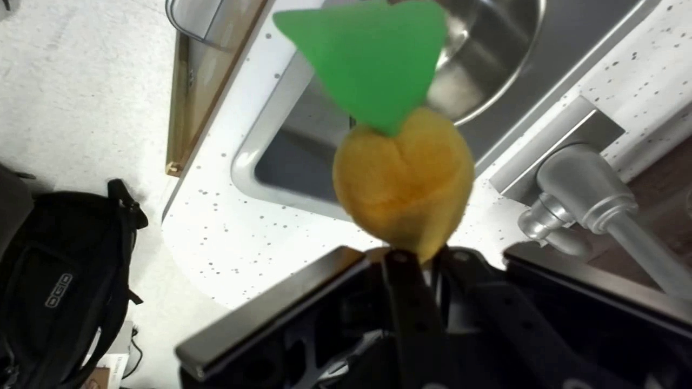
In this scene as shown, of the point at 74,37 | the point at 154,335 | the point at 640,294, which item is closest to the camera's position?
the point at 640,294

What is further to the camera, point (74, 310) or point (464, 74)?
point (74, 310)

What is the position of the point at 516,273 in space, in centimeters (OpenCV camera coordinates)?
(5.3, 2.4, 12.3)

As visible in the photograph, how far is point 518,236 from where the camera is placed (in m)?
0.40

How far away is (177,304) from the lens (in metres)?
1.30

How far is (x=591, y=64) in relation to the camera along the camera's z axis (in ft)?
0.87

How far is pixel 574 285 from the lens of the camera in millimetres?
109

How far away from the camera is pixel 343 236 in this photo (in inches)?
13.31

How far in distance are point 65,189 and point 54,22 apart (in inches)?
15.26

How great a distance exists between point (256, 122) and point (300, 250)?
139 mm

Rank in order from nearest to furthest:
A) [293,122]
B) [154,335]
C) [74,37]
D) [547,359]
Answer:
[547,359]
[293,122]
[74,37]
[154,335]

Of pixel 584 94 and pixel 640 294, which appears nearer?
pixel 640 294

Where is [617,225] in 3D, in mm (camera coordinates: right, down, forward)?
(177, 19, 259)

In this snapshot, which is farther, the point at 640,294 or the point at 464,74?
the point at 464,74

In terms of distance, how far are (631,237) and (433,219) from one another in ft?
0.65

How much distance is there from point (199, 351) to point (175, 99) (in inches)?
10.54

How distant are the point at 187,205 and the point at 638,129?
0.36m

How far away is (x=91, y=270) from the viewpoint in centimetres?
81.9

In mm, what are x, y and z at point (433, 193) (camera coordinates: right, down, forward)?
(27, -1, 124)

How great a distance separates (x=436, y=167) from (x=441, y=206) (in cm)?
1.3

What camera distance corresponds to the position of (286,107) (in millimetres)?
229

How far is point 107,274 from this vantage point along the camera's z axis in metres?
0.83

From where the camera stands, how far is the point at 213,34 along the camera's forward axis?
0.30 meters
